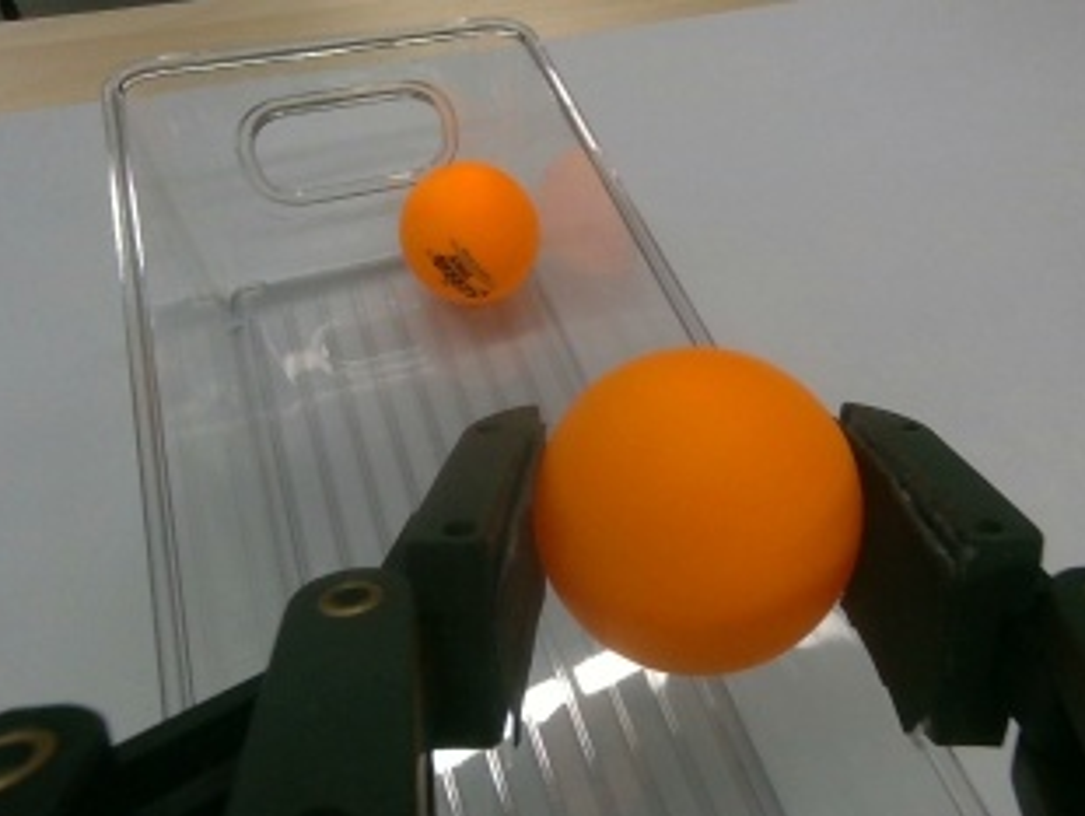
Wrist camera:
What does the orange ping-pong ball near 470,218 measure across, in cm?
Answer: 3.7 cm.
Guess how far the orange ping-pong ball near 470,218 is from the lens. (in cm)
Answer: 20.3 cm.
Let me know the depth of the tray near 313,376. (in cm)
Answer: 21.6 cm.
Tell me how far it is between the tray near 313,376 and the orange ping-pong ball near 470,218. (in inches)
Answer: 2.5 in.
